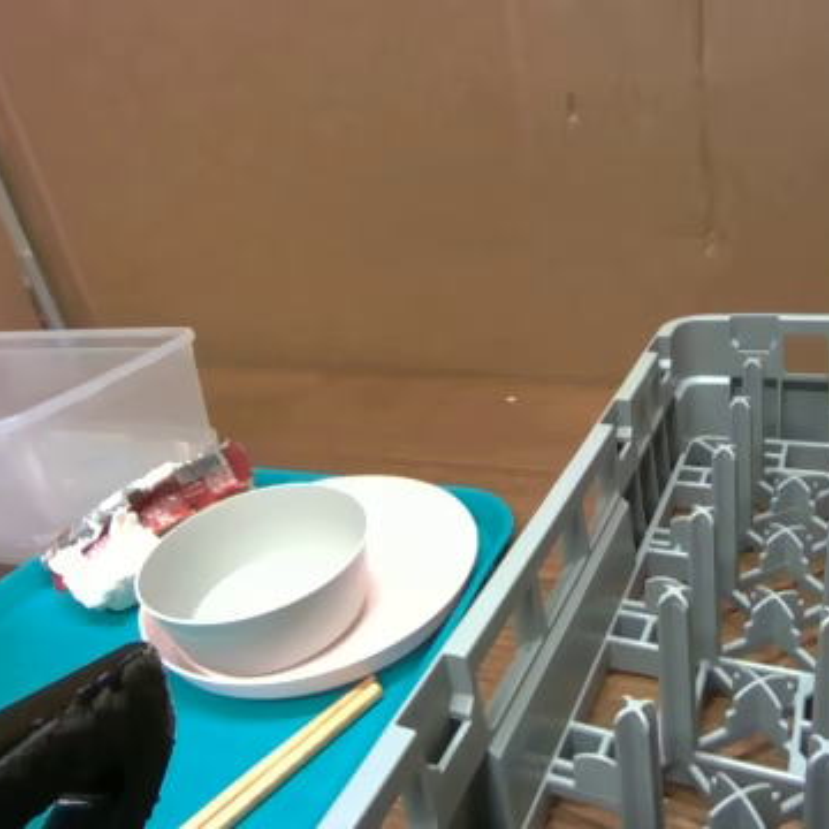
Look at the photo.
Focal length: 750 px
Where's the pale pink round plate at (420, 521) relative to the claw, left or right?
left
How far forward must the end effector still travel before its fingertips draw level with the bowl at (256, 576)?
approximately 11.1 in
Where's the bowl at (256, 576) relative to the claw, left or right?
left
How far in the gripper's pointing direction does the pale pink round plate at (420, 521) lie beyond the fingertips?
approximately 12.4 in
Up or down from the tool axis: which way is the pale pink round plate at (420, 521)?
down
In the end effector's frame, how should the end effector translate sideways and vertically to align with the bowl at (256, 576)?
left 6.2 in, down 7.7 in
